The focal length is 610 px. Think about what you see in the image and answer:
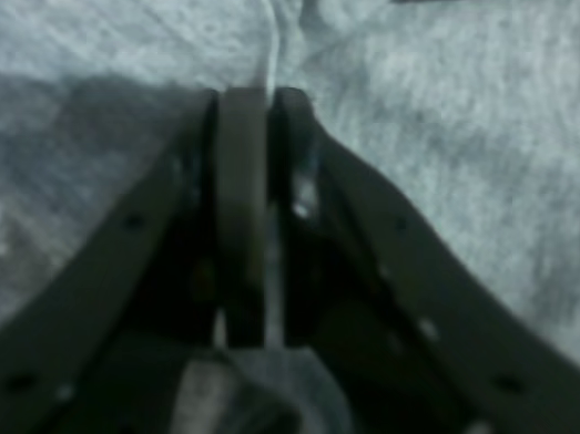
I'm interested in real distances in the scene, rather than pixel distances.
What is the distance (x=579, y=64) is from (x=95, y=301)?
0.107m

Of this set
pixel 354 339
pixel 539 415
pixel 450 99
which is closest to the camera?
pixel 539 415

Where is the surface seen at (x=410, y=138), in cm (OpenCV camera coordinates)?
(2.4, -1.6, 11.9)

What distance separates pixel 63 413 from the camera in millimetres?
58

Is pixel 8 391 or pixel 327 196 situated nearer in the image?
pixel 8 391

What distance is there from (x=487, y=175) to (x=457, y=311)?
61mm

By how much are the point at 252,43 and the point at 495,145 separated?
5.2 centimetres

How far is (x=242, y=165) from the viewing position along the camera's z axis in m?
0.093

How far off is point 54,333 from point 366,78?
0.246ft

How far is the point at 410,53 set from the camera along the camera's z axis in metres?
0.116

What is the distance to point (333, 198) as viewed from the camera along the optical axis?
90 mm

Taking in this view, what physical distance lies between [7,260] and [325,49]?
7.3 centimetres

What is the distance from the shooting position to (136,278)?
74 mm

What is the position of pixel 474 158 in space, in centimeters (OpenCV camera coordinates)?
(3.7, -1.2, 12.1)

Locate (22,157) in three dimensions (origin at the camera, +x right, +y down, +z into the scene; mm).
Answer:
(-49, -11, 111)

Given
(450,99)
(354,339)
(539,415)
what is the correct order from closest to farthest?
1. (539,415)
2. (354,339)
3. (450,99)

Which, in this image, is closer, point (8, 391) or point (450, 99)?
point (8, 391)

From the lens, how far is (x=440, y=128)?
11.8 centimetres

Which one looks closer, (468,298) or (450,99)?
(468,298)

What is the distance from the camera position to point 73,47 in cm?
10.9

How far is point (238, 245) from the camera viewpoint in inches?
3.69

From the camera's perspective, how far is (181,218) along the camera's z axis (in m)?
0.088
